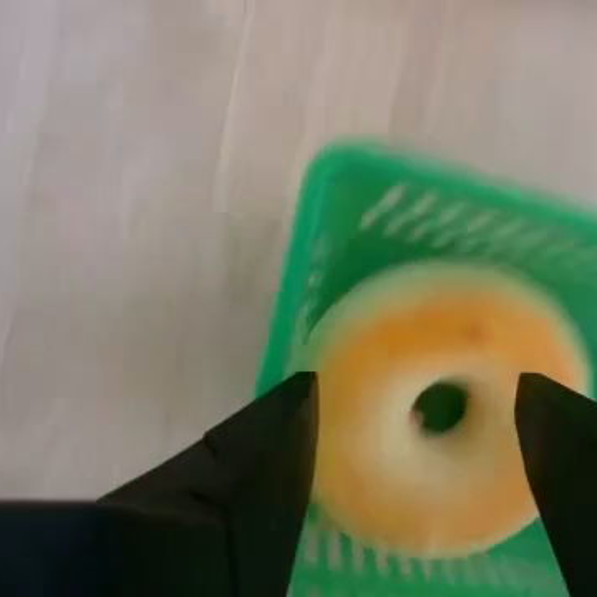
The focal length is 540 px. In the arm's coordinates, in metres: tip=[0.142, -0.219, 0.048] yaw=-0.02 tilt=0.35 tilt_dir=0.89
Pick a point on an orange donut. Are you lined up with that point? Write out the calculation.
Orange donut: at (407, 511)
Going straight down, the gripper lands at: (400, 385)
Error right in the image ~ 0.002 m
Error up in the image ~ -0.029 m
Image right, in the arm's axes = (cos(yaw), sin(yaw)) = (cos(-0.02), sin(-0.02)) = (1.000, -0.020)
Image up, in the arm's axes = (-sin(yaw), cos(yaw)) = (0.020, 1.000)
Move = error right * image right + error up * image up = 0.002 * (1.000, -0.020) + (-0.029) * (0.020, 1.000) = (0.001, -0.029) m
New position = tip + move = (0.142, -0.219) + (0.001, -0.029) = (0.143, -0.248) m
Distance to move = sqrt(0.001**2 + (-0.029)**2) = 0.029 m
Lined up (within 0.02 m)? 0.029 >= 0.02, so no
